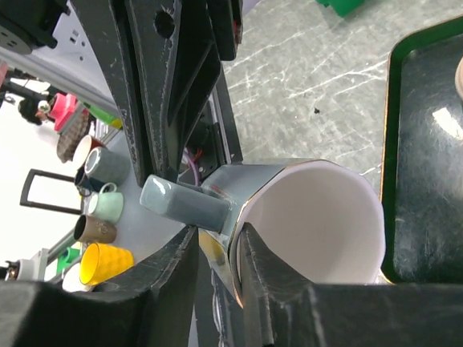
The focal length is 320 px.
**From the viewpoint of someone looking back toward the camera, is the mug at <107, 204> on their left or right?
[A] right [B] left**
A

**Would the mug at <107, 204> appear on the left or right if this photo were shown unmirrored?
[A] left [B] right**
A

